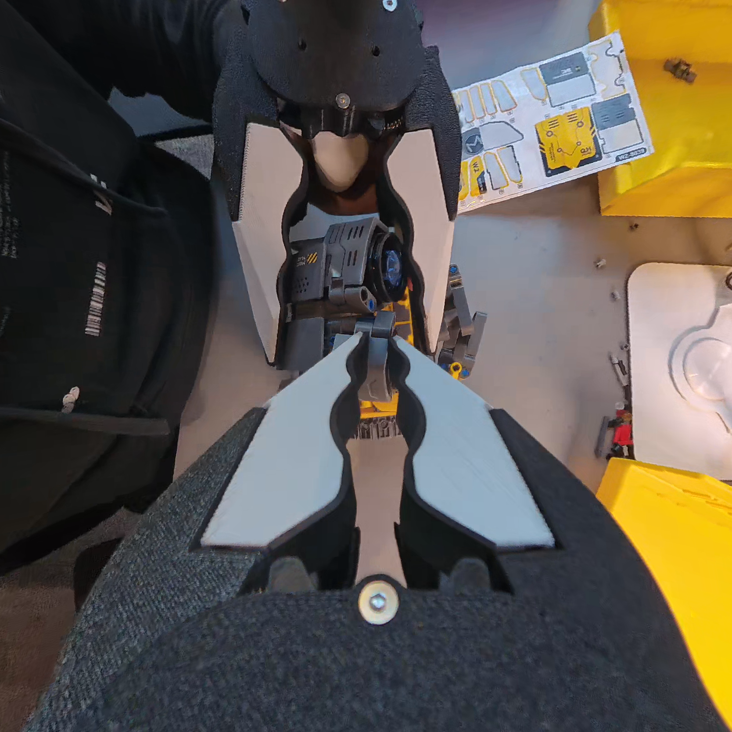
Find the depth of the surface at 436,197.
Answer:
16.4 cm
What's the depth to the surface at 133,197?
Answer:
29.2 cm
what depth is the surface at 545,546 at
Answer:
6.1 cm
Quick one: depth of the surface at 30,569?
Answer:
101.2 cm
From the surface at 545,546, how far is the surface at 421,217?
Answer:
14.4 cm
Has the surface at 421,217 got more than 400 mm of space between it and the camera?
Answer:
no
